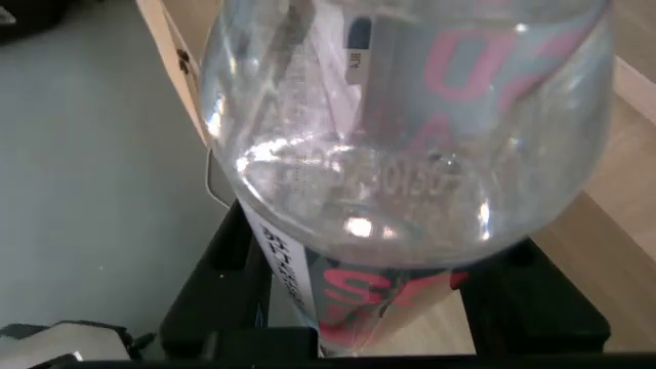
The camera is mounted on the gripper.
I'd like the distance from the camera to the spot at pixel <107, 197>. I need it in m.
1.161m
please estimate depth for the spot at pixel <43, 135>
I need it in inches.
49.5in
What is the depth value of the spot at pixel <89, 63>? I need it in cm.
145.4cm
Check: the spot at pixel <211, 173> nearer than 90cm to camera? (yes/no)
no
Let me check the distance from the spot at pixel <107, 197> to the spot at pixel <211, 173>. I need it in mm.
362mm
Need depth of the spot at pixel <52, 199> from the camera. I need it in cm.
113.9cm
